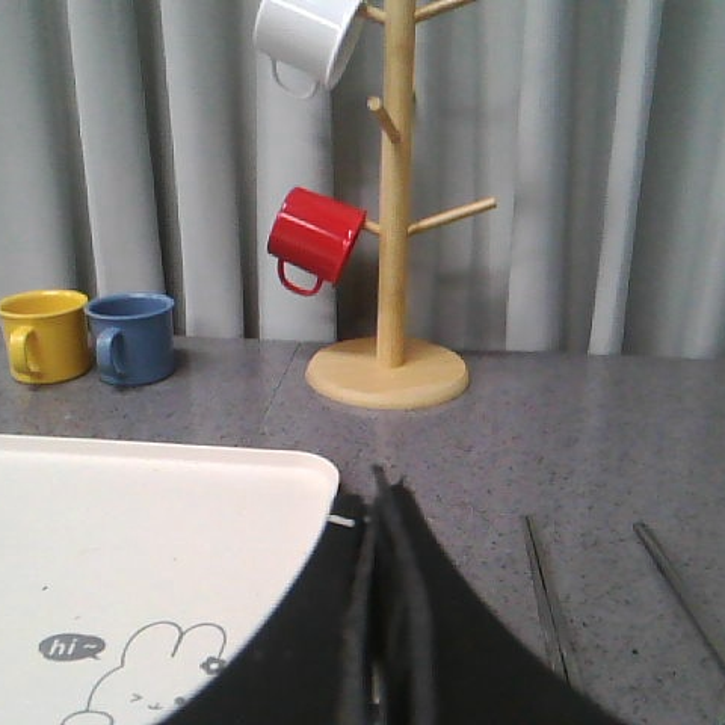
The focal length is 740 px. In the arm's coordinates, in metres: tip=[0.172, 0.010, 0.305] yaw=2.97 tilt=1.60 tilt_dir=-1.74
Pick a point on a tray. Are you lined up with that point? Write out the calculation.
Tray: pixel (67, 561)
Spot straight below the gripper: below the picture
Gap right in the picture ≈ -0.179 m
Gap up in the picture ≈ 0.255 m
Picture right, in the arm's axes = (cos(yaw), sin(yaw)) = (cos(2.97), sin(2.97)) = (-0.985, 0.171)
Picture up, in the arm's axes = (-sin(yaw), cos(yaw)) = (-0.171, -0.985)
Move = gap right * picture right + gap up * picture up = -0.179 * (-0.985, 0.171) + 0.255 * (-0.171, -0.985) = (0.133, -0.282) m
Goal = tip + move = (0.172, 0.010) + (0.133, -0.282) = (0.305, -0.272) m
Length of the move = sqrt(0.133^2 + (-0.282)^2) = 0.312 m
Lined up (within 0.02 m)? 0.312 >= 0.02, so no
